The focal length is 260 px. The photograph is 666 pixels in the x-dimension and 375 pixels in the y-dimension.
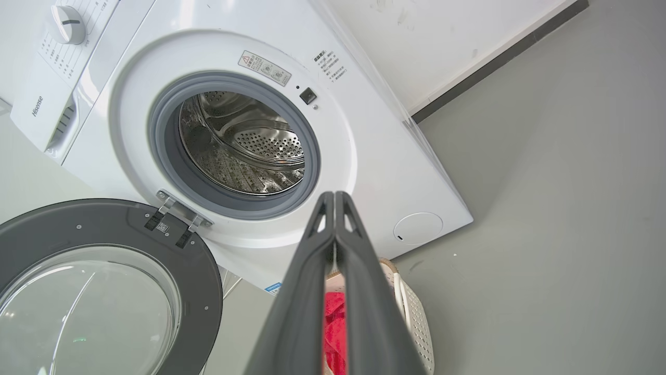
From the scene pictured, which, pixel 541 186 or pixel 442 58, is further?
pixel 442 58

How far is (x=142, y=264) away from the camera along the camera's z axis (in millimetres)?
515

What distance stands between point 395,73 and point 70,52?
888mm

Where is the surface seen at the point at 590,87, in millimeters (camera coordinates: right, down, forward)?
(655, -244, 615)

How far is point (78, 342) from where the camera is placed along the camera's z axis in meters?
0.44

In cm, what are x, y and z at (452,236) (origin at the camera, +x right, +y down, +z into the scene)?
(30.2, 12.8, 63.3)

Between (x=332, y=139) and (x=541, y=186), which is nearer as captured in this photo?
(x=332, y=139)

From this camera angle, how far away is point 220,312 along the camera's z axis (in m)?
0.61

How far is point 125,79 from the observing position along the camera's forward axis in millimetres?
422

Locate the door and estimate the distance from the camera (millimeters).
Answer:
(62,224), 452 millimeters

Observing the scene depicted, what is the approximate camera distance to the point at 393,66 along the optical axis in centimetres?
93.8

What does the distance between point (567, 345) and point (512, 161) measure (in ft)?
1.39

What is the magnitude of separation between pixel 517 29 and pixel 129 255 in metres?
1.28

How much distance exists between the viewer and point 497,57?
894 mm

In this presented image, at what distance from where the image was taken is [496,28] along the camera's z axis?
0.84 m

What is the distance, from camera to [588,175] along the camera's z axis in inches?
19.65

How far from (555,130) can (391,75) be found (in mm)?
547

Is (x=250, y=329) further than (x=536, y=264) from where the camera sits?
Yes
